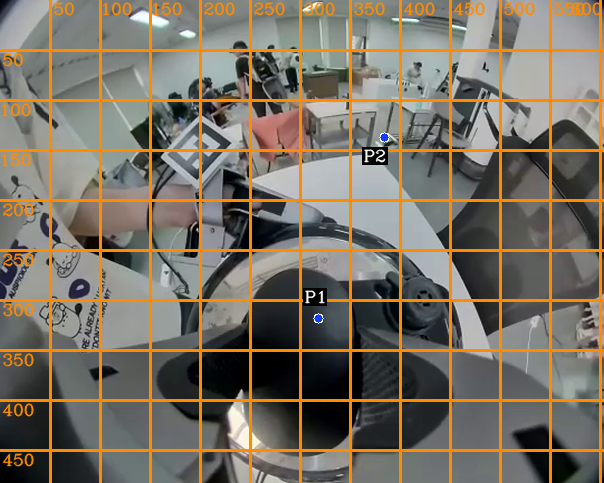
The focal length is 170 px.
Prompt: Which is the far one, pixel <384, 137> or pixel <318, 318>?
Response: Given pixel <384, 137> and pixel <318, 318>, the farther one from the lens is pixel <384, 137>.

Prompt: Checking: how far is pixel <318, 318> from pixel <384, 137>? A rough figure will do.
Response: The segment joining pixel <318, 318> and pixel <384, 137> has a length of 297 centimetres.

